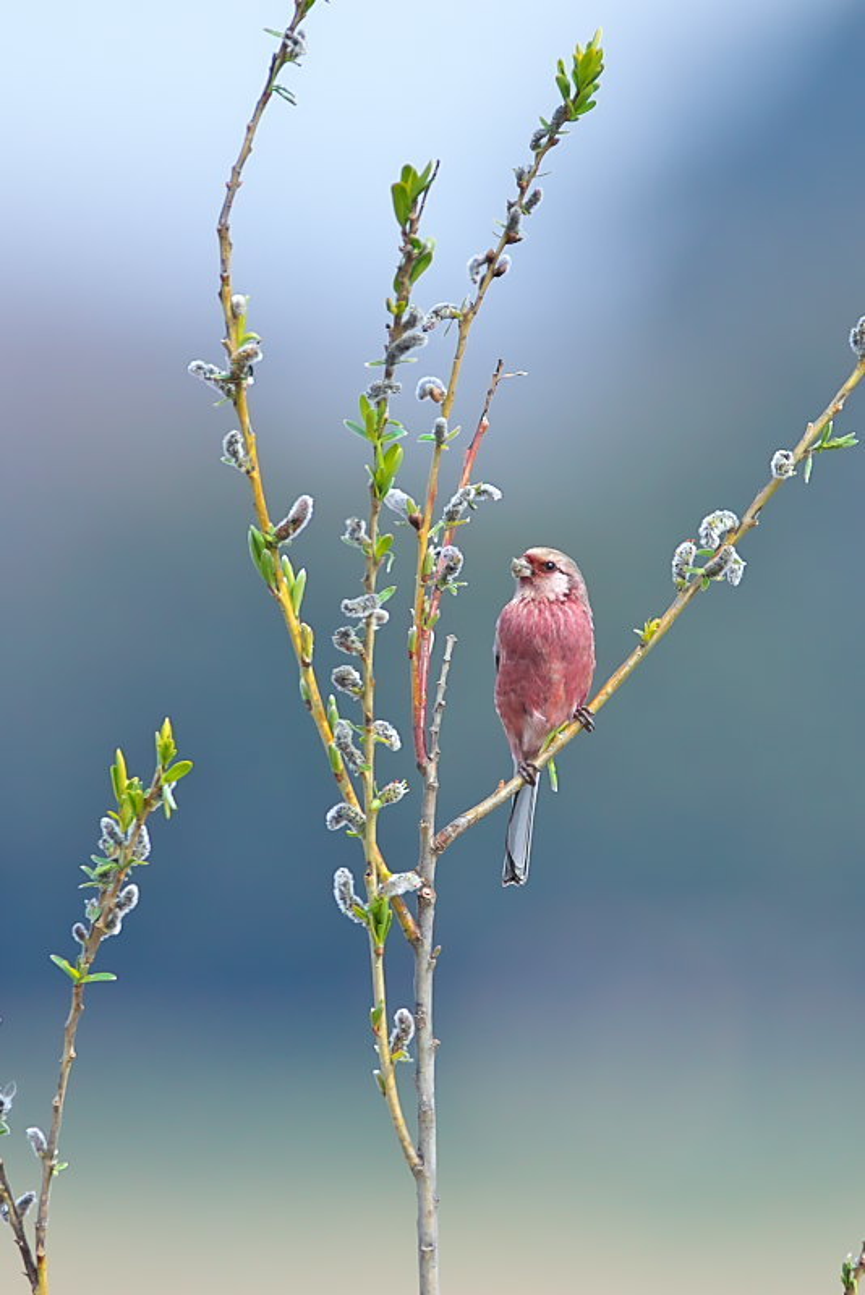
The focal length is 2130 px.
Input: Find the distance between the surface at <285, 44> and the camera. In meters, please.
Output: Depth: 0.607 meters.
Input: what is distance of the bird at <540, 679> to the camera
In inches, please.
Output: 35.7 inches.
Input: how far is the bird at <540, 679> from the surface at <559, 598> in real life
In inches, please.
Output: Close to 1.9 inches.
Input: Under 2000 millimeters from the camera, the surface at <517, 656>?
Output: yes
